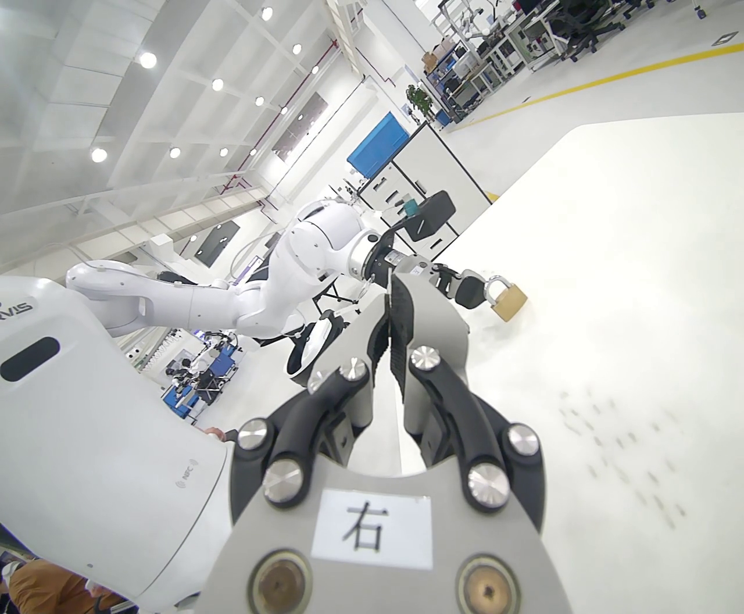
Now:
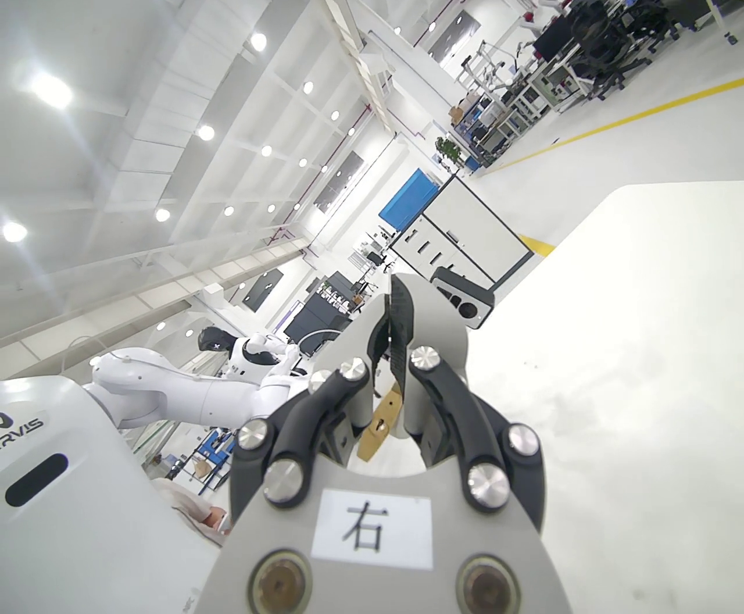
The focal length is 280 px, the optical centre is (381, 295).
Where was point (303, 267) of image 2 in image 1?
[261, 220]
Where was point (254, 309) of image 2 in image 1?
[208, 264]
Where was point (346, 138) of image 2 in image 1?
[309, 76]
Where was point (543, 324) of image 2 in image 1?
[506, 240]
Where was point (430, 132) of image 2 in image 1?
[402, 79]
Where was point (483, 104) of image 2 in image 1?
[458, 54]
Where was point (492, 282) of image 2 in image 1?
[455, 235]
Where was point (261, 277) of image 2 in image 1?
[215, 229]
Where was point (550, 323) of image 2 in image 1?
[512, 238]
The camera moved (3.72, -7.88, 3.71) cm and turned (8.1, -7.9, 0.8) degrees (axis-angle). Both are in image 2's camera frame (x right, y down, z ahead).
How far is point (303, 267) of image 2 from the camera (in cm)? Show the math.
Match in image 1: (261, 220)
Lens distortion: small
Corrected for the turn = (261, 220) rotated by (-8.1, 7.9, -0.8) degrees = (306, 265)
Shift in x = 306 - 303 = 3 px, too small to triangulate
Depth by eye ≈ 596.7 cm
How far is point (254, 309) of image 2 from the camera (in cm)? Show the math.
Match in image 1: (208, 264)
Lens distortion: too large to triangulate
Depth by eye ≈ 575.9 cm
